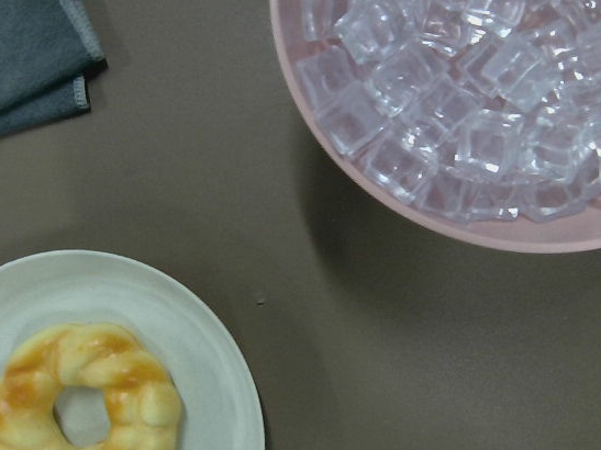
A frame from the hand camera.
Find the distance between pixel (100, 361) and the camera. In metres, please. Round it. 0.27
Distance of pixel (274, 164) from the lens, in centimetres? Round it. 29
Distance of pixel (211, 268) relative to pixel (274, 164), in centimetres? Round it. 7
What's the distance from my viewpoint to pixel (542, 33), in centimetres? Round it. 23
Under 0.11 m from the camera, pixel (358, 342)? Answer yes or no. No
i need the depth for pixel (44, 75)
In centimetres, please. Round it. 29
